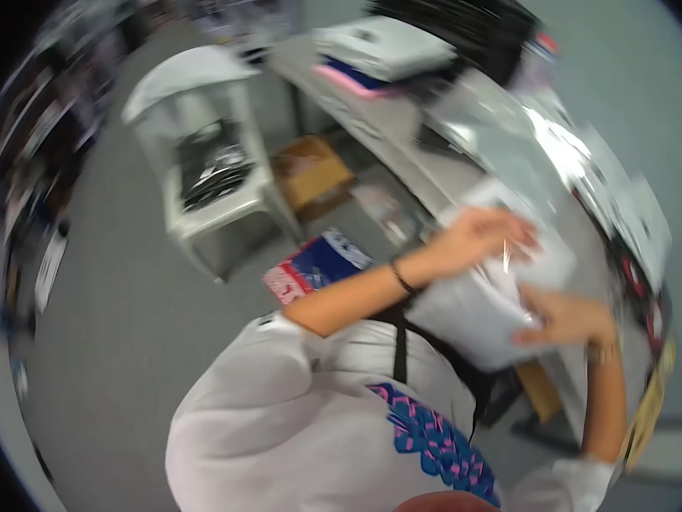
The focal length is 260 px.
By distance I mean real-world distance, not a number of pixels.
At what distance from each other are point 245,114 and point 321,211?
517 millimetres

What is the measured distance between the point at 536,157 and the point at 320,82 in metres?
0.563

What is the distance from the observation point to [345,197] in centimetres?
112.1

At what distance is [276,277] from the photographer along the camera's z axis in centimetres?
103.0

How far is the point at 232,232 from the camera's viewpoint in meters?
1.061

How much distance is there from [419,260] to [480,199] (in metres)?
0.245

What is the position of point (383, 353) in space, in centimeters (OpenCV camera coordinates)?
(7.1, 16.7, 42.3)

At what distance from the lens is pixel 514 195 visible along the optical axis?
412mm

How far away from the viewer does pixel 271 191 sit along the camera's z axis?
751 mm

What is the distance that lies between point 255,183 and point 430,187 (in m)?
0.508

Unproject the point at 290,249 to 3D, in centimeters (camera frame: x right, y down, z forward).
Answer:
(-22.0, -2.8, 113.0)

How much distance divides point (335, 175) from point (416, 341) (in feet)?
2.591

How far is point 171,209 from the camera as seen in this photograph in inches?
27.76

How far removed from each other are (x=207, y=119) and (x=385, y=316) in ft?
2.911

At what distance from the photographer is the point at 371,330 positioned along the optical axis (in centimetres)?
46.1

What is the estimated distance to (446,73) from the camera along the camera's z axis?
0.448 meters

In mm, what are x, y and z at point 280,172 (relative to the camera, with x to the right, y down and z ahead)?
(-256, -349, 1039)

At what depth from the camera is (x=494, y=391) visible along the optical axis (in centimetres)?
76.0

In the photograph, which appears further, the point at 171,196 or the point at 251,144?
the point at 251,144
